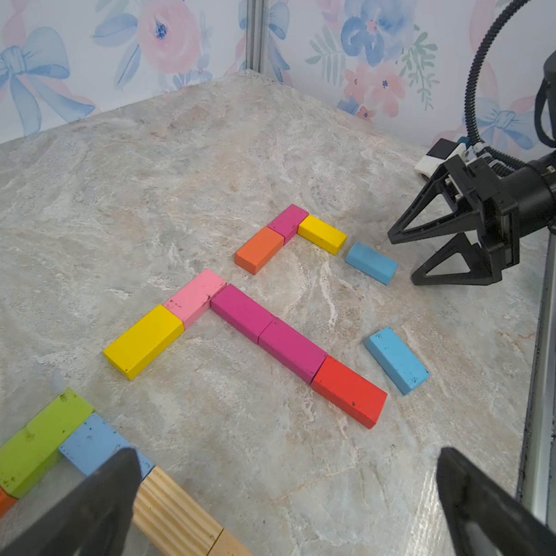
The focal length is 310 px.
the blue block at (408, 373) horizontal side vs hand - right
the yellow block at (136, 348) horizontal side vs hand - left
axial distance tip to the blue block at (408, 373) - 0.16m
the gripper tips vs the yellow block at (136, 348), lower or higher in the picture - lower
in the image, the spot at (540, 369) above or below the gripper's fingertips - above
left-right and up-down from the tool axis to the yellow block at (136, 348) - left: 0.13m; down: 0.08m
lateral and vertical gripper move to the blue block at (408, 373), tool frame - right: 0.11m; down: 0.11m
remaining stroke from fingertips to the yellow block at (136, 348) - 0.15m
